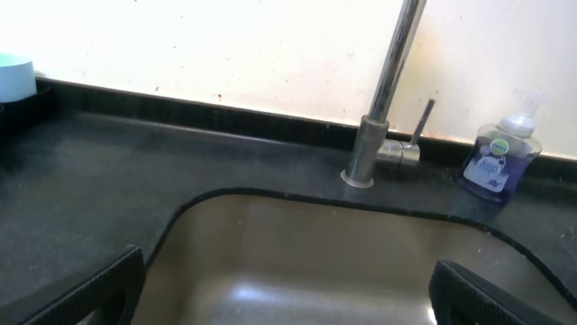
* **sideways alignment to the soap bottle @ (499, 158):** right: 29 centimeters
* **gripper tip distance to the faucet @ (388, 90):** 32 centimeters
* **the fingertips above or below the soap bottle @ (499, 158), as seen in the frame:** below
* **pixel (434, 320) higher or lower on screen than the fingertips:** lower
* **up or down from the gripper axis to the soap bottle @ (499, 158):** down
